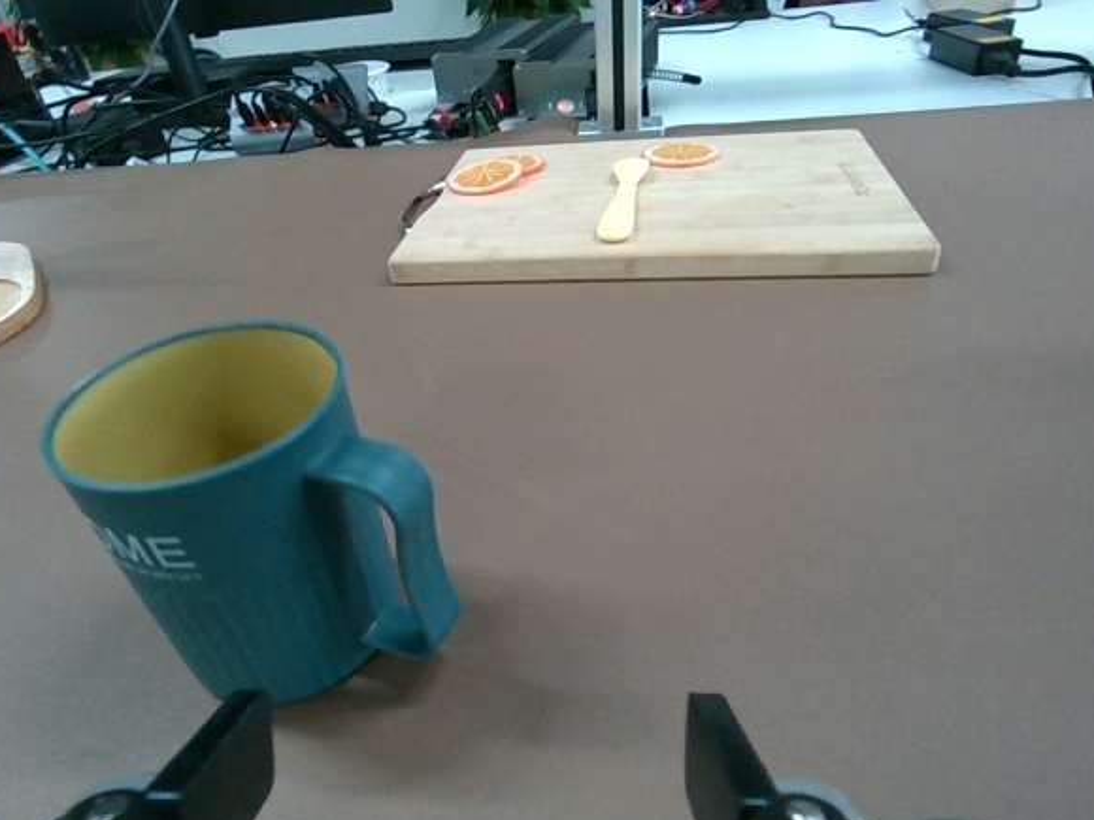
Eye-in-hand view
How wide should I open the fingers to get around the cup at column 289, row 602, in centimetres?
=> 8
